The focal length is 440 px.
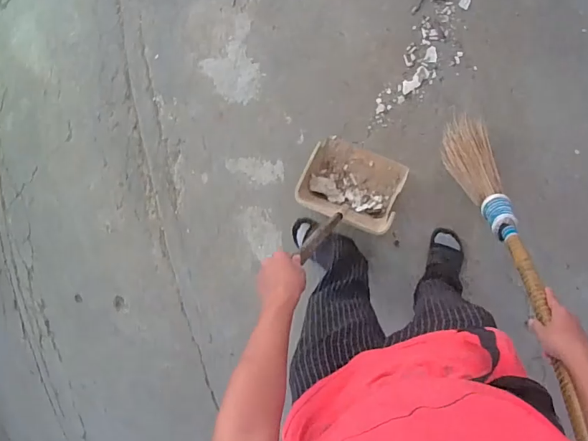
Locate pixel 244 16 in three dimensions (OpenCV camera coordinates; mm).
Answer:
(-191, -698, 1412)

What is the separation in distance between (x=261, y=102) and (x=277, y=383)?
1.108m

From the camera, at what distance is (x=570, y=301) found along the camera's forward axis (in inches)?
47.66

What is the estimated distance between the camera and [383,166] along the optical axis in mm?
1250

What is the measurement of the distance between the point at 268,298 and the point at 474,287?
0.894 meters

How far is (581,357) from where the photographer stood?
457mm

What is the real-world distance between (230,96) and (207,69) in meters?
0.137

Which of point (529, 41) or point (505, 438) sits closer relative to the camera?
point (505, 438)

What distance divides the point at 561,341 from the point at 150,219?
1.407 meters

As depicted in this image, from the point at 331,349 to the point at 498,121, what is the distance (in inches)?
37.85

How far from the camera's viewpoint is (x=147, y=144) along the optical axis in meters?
1.569

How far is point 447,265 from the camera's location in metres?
1.265

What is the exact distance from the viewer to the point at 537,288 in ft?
2.083

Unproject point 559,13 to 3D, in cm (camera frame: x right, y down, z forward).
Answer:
(86.7, -69.1, 115.6)

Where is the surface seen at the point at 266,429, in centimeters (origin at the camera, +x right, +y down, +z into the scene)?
(-3.5, 21.6, 42.1)

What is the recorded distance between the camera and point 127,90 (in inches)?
62.22

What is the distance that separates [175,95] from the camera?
1.513 meters

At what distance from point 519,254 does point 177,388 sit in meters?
1.394

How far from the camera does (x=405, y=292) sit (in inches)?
53.98
